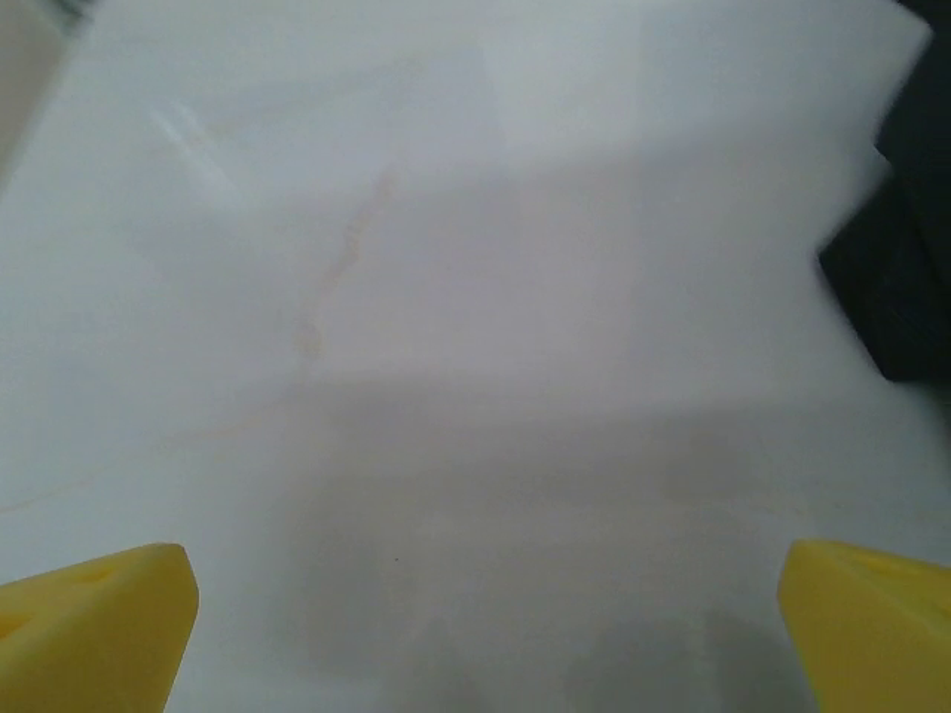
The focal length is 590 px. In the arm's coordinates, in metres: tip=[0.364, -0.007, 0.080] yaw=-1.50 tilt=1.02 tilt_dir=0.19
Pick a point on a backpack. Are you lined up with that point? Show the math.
Backpack: pixel (907, 268)
Spot straight below the gripper: (534, 613)
Gap right in the image ≈ 0.099 m
Gap up in the image ≈ 0.073 m
Image right, in the arm's axes = (cos(yaw), sin(yaw)) = (cos(-1.50), sin(-1.50)) = (0.071, -0.997)
Image up, in the arm's axes = (-sin(yaw), cos(yaw)) = (0.997, 0.071)
Move = gap right * image right + gap up * image up = 0.099 * (0.071, -0.997) + 0.073 * (0.997, 0.071) = (0.080, -0.094) m
Goal = tip + move = (0.364, -0.007) + (0.080, -0.094) = (0.444, -0.101) m
Length of the move = sqrt(0.080^2 + (-0.094)^2) = 0.123 m
Lined up (within 0.02 m)? 0.123 >= 0.02, so no
